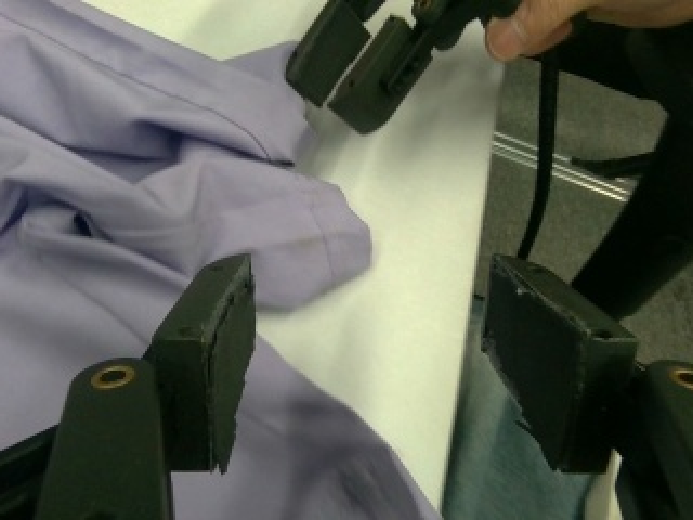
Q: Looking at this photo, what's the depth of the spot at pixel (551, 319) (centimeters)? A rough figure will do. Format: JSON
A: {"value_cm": 8}
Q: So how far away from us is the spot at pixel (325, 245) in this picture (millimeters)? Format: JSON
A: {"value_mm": 182}
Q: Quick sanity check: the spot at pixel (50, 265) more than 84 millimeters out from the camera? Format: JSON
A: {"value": true}
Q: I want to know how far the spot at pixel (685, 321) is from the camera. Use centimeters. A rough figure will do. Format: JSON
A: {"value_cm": 115}
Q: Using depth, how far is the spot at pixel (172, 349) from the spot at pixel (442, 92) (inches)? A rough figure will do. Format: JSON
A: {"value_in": 10}
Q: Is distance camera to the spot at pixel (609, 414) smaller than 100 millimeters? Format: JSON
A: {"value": true}
